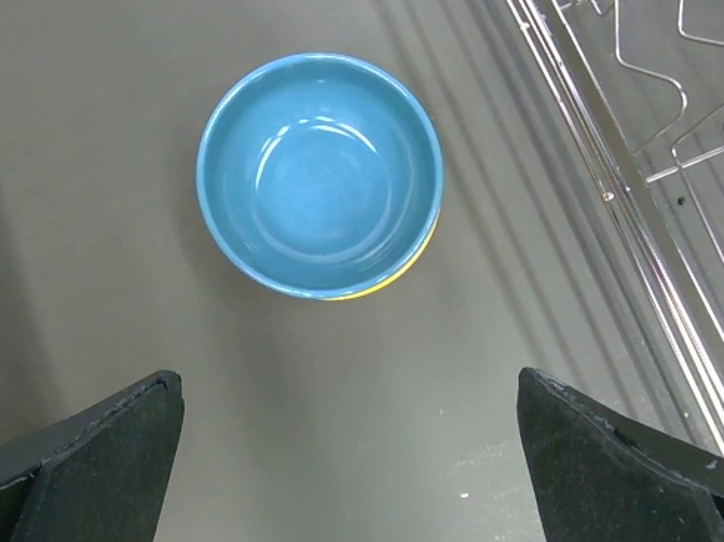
How much does the wrist need to advance for the fingertips to be even with the blue bowl near x=321, y=164 (cm)? approximately 18.0 cm
I'm aiming for the dish rack near x=671, y=58: left or right from here? right
How far left/right must the TCP travel to sit in line with the blue bowl near x=321, y=164 (cm)? left 1.4 cm
